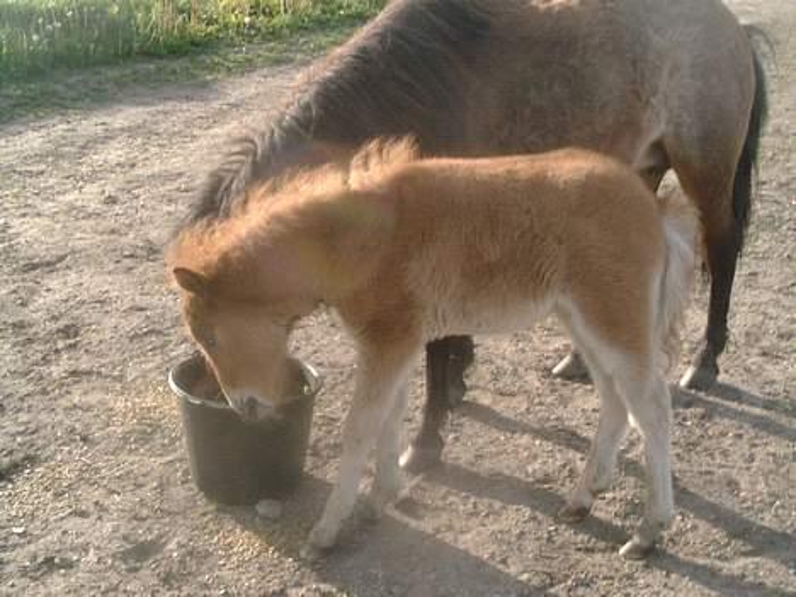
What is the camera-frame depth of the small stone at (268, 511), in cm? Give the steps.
Edge pixels: (254, 509), (283, 509)
Real size parallel to the image plane ≈ 10.8 cm
Size in pixels = 283 - 254 = 29 px
Focal length ≈ 1010 px
Distance from the camera = focal length · real size / size in pixels = 1010 · 10.8 / 29 = 376.1 cm
